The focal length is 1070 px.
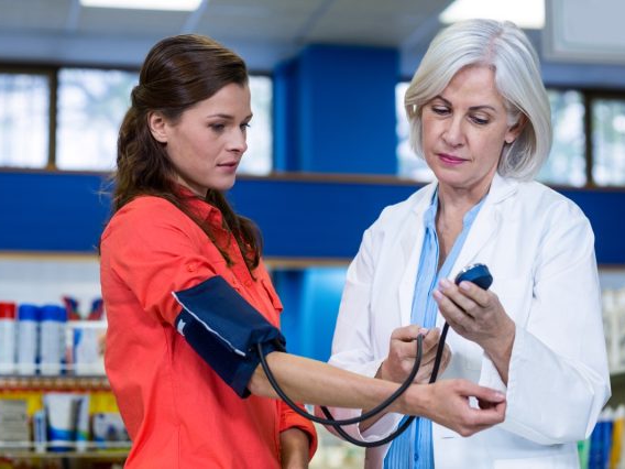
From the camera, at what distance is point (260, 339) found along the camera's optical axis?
4.91 feet

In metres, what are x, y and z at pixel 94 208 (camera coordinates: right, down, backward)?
(-0.99, -0.12, -4.83)

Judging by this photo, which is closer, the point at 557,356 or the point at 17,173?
the point at 557,356

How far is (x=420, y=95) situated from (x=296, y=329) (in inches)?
274

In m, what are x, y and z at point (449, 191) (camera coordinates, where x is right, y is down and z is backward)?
(0.27, -0.08, -2.07)

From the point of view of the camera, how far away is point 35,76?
9255mm

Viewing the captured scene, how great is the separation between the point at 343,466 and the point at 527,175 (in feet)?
8.06

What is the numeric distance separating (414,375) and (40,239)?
3557mm

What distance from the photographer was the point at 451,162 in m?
1.98

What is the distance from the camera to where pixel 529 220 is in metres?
1.94

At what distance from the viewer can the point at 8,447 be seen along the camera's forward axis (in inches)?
141

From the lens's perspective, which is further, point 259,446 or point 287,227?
point 287,227

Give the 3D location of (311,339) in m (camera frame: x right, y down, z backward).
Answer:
(0.00, 0.84, -8.49)

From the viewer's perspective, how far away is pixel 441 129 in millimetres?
1974

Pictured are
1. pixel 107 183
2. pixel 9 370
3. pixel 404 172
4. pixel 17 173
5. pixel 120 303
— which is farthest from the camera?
pixel 404 172

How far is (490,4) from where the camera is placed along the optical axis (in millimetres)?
8036

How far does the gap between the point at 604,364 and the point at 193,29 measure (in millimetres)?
7156

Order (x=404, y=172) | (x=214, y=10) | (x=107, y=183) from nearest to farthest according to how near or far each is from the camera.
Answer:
(x=107, y=183)
(x=214, y=10)
(x=404, y=172)

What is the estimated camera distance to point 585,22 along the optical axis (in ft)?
13.0

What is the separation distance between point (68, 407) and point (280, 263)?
162cm

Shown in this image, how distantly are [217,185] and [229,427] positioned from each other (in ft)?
1.30

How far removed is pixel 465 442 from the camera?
1.85 metres

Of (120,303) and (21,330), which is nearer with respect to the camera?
(120,303)
